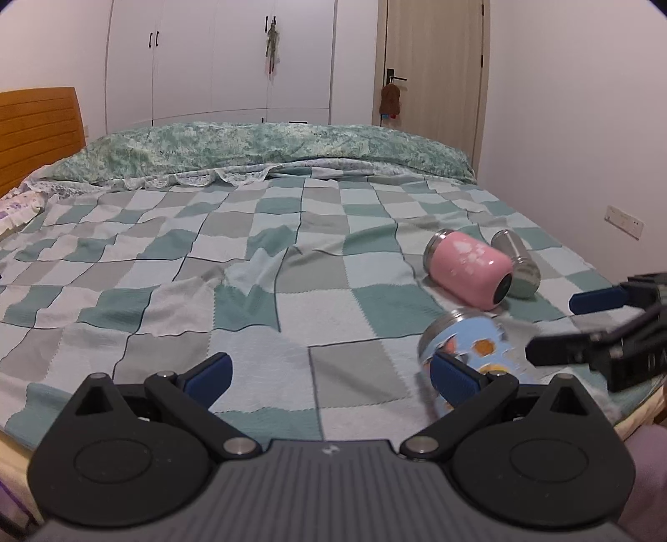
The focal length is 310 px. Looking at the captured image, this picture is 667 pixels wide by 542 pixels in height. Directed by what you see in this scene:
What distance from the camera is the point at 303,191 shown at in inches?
31.26

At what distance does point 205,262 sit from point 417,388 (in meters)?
0.35

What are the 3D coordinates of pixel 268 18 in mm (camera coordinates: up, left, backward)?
(1755, 432, -1523)

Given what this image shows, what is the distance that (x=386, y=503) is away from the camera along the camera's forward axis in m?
0.04

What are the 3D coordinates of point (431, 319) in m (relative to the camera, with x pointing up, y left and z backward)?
(-0.049, -0.117, -0.353)

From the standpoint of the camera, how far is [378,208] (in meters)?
0.73

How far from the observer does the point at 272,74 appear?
68.60 inches

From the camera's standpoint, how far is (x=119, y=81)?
60.99 inches

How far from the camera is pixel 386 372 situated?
0.919ft

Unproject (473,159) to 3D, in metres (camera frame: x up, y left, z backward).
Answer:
(0.966, -1.143, -2.204)

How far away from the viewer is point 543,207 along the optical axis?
5.318 feet

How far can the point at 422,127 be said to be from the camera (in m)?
2.05

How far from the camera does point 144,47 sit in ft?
4.79

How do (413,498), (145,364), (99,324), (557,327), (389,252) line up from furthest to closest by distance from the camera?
(389,252)
(557,327)
(99,324)
(145,364)
(413,498)

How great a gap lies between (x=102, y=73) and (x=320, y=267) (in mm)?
2465

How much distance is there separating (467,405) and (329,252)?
43.0 centimetres

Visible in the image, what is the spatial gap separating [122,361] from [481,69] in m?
2.70

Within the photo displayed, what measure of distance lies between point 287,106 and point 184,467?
2.21 meters

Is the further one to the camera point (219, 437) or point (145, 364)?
point (145, 364)

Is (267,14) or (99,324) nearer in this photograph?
(99,324)

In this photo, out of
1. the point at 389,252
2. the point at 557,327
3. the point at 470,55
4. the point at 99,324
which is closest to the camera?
the point at 99,324

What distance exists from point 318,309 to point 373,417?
0.525ft

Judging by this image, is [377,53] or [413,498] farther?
[377,53]
